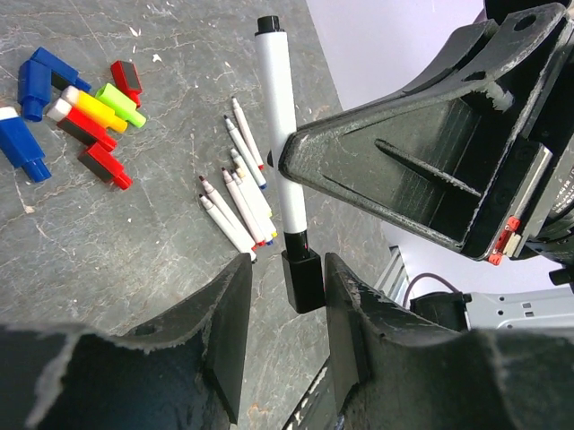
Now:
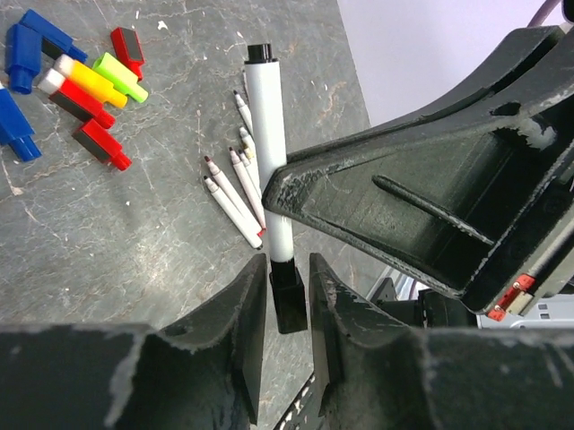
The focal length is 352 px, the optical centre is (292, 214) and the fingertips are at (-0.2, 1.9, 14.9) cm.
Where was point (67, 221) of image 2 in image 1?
[74, 237]
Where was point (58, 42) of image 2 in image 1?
[65, 75]
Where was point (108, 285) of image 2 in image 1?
[113, 297]
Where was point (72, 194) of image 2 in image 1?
[78, 212]
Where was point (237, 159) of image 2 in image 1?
[229, 178]
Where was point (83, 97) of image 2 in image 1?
[88, 123]
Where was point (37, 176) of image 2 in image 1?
[46, 196]
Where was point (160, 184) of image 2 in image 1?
[159, 202]
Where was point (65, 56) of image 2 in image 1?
[71, 87]
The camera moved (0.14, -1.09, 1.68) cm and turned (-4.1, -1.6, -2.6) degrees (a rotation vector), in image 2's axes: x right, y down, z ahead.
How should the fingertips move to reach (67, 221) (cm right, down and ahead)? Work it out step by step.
In image 1: (74, 237)
Lens distortion: small
Without the rotation = (74, 237) rotated by (4.1, 1.6, 2.6) degrees = (87, 202)
Shift in x = 87 - 67 = 20 px
Pixels from centre = 87 - 292 = -205 px
Depth = (focal length * move right - pixels from centre * move ahead) / shift = (352 * 0.14 - (-205) * 1.68) / 20 = (49.28 - (-344.4)) / 20 = 393.68 / 20 = 19.7 cm
Right of the camera ≈ -12.8 cm
Down from the camera ≈ 0.4 cm
From the fingertips = (right, down, depth) - fingertips = (-12.8, 0.4, 19.7) - (-0.2, 1.9, 14.9) = (-12.6, -1.5, 4.8) cm
Between the fingers? no
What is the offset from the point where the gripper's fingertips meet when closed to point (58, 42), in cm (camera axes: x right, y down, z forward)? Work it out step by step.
In image 1: (65, 75)
Lens distortion: small
Without the rotation = (65, 75) rotated by (4.1, 1.6, 2.6) degrees = (79, 37)
Shift in x = 79 - 58 = 21 px
Pixels from centre = 79 - 292 = -213 px
Depth = (focal length * move right - pixels from centre * move ahead) / shift = (352 * 0.14 - (-213) * 1.68) / 21 = (49.28 - (-357.84)) / 21 = 407.12 / 21 = 19.4 cm
Right of the camera ≈ -13.1 cm
Down from the camera ≈ -9.7 cm
From the fingertips = (right, down, depth) - fingertips = (-13.1, -9.7, 19.4) - (-0.2, 1.9, 14.9) = (-12.9, -11.6, 4.5) cm
Between the fingers? no
